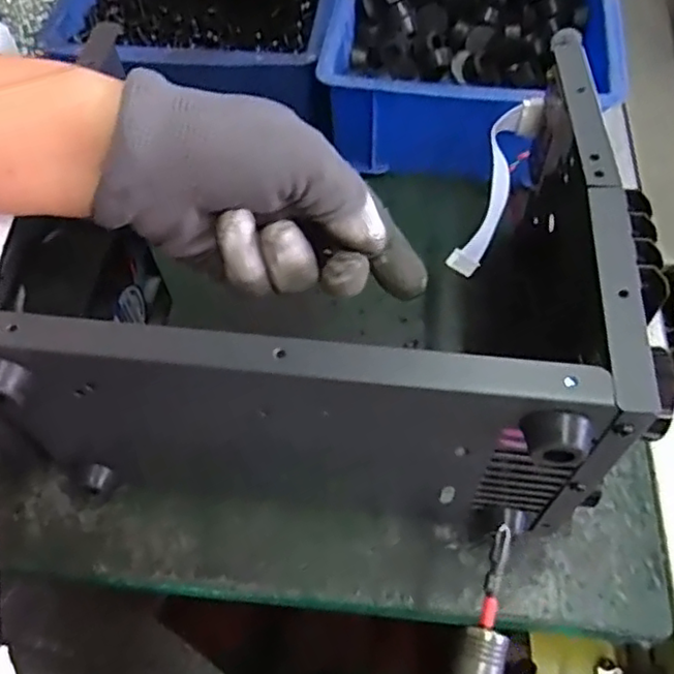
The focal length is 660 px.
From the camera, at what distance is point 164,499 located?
0.369 metres

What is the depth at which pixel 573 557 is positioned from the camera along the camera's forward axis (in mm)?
347

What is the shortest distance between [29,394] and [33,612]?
0.946 ft

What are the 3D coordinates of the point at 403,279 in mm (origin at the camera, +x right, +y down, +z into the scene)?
(29, -25, 290)

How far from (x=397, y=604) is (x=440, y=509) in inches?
2.12

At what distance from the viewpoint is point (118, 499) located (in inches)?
14.53

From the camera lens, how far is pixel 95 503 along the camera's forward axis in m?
0.367

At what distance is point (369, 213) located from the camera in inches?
10.77

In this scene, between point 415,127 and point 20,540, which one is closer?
point 20,540

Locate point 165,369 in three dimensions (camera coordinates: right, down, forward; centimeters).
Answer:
(-6.4, 1.2, 24.5)

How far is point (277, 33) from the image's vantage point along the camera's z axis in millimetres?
518

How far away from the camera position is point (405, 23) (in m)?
0.493

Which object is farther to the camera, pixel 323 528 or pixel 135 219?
pixel 323 528

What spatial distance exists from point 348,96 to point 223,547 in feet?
0.969

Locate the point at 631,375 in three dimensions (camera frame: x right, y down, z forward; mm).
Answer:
(105, 14, 233)

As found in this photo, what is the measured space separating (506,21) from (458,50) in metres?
0.043

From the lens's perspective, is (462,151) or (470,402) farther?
(462,151)

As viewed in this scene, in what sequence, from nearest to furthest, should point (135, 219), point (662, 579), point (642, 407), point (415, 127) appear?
point (642, 407) → point (135, 219) → point (662, 579) → point (415, 127)

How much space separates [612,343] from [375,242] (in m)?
0.103

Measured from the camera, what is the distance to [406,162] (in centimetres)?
48.3

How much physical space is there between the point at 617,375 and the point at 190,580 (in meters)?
0.240

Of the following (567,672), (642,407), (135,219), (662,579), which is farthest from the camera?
(567,672)

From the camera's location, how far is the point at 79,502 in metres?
0.368
